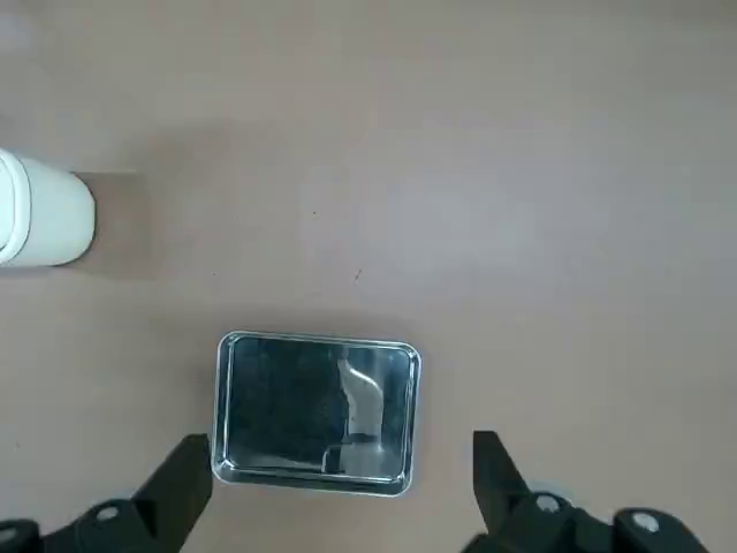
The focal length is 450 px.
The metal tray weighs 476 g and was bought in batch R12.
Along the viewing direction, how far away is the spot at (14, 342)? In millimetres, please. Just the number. 600
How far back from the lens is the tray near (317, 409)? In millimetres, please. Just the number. 586
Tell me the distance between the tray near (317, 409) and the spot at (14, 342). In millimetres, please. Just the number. 422
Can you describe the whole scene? A shiny rectangular metal tray sits on a plain beige surface, between two black gripper fingers at the bottom of the view. A white, rounded object is partly visible at the left edge. The rest of the surface is mostly bare, apart from a few tiny specks.
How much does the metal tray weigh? 476 g
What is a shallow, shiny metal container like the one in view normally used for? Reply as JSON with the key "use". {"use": "holding or carrying small items or food"}
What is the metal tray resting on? The metal tray is resting on a plain beige surface.
